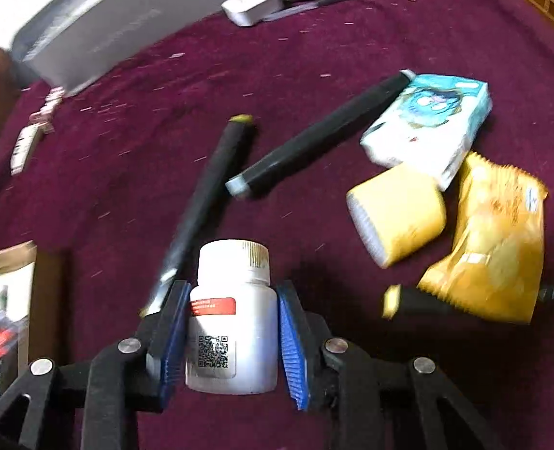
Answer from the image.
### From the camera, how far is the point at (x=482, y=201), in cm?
Estimated at 11 cm.

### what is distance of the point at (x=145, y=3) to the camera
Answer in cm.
It's roughly 26 cm from the lens.

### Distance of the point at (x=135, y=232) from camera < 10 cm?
No

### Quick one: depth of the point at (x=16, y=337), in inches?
That's 6 in.

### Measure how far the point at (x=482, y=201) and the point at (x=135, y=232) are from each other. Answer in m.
Somewhere around 0.21 m.

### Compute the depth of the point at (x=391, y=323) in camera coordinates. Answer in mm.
The camera is 132 mm from the point at (x=391, y=323).

